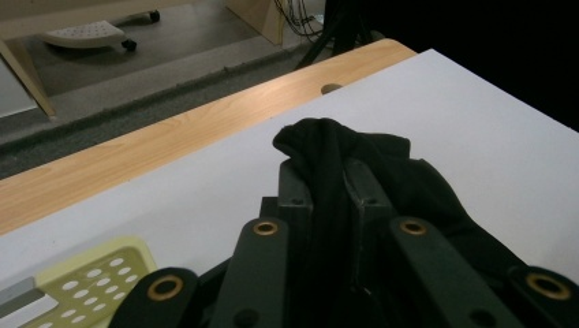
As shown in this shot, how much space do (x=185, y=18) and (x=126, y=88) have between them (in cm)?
70.9

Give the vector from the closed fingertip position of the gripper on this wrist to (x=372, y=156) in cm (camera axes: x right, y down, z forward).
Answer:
(2.4, -1.1, 0.6)

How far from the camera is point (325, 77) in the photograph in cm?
53.6

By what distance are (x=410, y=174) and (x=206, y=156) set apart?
0.947 feet

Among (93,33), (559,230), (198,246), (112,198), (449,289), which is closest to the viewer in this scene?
(449,289)

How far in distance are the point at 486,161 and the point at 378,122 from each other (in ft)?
0.51

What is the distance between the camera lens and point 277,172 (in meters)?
0.37

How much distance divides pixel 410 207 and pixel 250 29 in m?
1.87

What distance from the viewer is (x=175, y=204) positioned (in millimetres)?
327

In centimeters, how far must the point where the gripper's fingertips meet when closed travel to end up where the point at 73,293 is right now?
20.8

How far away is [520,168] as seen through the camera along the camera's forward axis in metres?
0.41

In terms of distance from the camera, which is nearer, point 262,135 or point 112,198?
point 112,198

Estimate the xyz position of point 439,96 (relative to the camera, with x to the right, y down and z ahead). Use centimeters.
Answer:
(25.1, -11.4, 49.6)

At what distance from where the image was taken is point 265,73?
1.51m

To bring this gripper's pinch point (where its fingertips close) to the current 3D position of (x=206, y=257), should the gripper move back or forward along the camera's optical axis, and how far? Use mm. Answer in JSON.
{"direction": "forward", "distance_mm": 179}

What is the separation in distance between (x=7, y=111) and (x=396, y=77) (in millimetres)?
1339

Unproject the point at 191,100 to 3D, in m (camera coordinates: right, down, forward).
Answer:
(-0.441, -0.287, 1.333)

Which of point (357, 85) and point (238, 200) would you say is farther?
point (357, 85)

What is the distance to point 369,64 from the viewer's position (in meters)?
0.57

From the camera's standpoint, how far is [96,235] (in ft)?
0.97

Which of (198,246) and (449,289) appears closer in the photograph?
(449,289)

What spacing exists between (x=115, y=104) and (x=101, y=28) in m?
0.49

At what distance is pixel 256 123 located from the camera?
446mm

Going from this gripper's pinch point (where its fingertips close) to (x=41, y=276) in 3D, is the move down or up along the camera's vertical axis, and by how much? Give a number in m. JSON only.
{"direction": "down", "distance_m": 0.066}

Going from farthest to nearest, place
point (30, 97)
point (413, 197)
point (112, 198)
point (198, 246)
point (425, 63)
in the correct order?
point (30, 97), point (425, 63), point (112, 198), point (198, 246), point (413, 197)

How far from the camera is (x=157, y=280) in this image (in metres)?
0.06

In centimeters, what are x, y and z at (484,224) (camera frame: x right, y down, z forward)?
(22.8, 7.1, 34.5)
